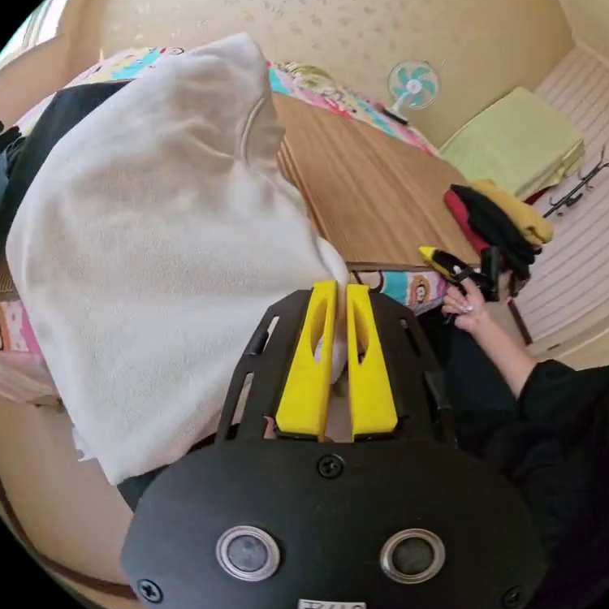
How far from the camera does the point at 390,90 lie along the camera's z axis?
1.317 meters

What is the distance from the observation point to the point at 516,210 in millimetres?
614

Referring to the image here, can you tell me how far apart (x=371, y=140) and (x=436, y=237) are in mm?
646

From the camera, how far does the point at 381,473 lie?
0.148 ft

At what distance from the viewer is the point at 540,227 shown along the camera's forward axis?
58.6 cm

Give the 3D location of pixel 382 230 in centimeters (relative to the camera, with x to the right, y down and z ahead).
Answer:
(20.1, -19.3, 55.0)

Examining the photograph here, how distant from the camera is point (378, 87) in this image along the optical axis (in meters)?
1.394

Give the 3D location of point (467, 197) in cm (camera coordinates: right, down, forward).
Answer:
(74.0, -49.2, 80.5)

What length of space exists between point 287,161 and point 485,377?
763 millimetres

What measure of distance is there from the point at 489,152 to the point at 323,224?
2.764m

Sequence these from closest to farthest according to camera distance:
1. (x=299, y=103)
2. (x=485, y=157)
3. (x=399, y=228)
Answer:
1. (x=399, y=228)
2. (x=299, y=103)
3. (x=485, y=157)

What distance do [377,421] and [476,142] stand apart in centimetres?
316.4

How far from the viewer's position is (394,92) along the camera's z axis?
1.329m

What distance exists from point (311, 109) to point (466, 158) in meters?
2.249

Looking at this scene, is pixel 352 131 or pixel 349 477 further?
pixel 352 131

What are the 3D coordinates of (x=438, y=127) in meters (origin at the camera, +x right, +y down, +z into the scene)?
(1.472, -2.039, 1.814)

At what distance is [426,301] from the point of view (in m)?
0.545

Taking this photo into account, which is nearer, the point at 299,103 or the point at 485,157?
the point at 299,103

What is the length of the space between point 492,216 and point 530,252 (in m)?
0.252

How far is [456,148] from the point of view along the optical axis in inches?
75.83

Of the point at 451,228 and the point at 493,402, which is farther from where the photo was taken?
the point at 451,228

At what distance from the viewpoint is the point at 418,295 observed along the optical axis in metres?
0.524

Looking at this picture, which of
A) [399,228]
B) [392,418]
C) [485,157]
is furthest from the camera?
[485,157]
